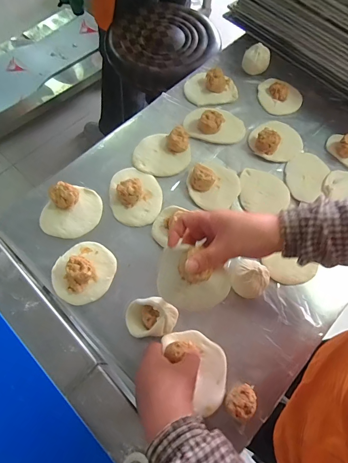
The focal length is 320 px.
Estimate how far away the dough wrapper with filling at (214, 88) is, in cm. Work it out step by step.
Edges: (183, 90), (237, 90)
True span ~ 10.5 cm
Span in pixels = 237 - 183 = 54 px
Distance = focal length * true span / span in pixels = 320 * 10.5 / 54 = 62.2 cm
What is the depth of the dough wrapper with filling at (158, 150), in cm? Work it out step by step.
Edges: (132, 152), (191, 152)
True span ~ 10.1 cm
Span in pixels = 191 - 132 = 59 px
Distance = focal length * true span / span in pixels = 320 * 10.1 / 59 = 54.8 cm
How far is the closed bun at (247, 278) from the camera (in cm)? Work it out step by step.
Edges: (246, 258), (246, 298)
True span ~ 5.8 cm
Span in pixels = 298 - 258 = 40 px
Distance = focal length * true span / span in pixels = 320 * 5.8 / 40 = 46.4 cm
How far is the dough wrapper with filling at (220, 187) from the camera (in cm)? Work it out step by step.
Edges: (186, 185), (240, 185)
True span ~ 9.0 cm
Span in pixels = 240 - 186 = 54 px
Distance = focal length * true span / span in pixels = 320 * 9.0 / 54 = 53.3 cm
